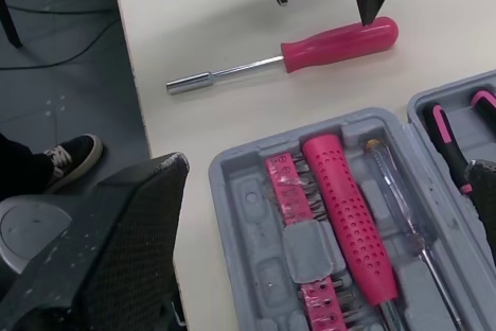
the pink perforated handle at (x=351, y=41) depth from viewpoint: 30.2 centimeters
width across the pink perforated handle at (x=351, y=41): 2.3 centimeters
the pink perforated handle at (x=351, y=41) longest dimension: 8.6 centimeters
